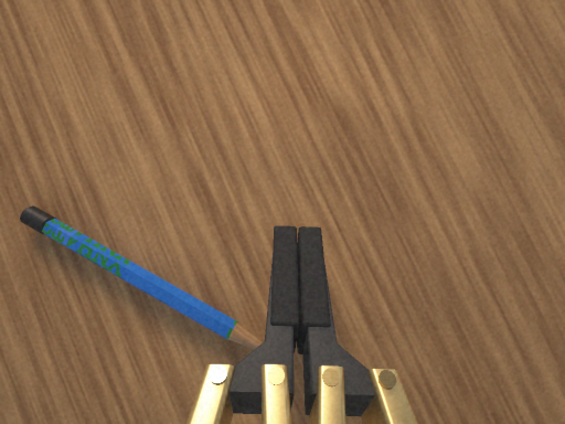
Input: How far to the side of the end effector does the pencil located at 138,276 lie?
A. 6.6cm to the right
B. 6.6cm to the left
Output: B
Input: How close are the fingertips to the spot at pixel 251,122, distance-wise?
A. 9.0cm
B. 5.7cm
Output: B
Input: In a straight line, how far is the spot at pixel 29,59 from the fingertips?
A. 10.0cm
B. 15.4cm
C. 23.9cm
D. 6.4cm
Output: B
Input: Lateral offset direction of the spot at pixel 257,60 relative to the TCP: left or right?
A. right
B. left
Output: B
Input: Looking down the gripper's axis, how far ahead of the tips is the spot at pixel 257,60?
A. 6.5cm
B. 13.9cm
Output: A
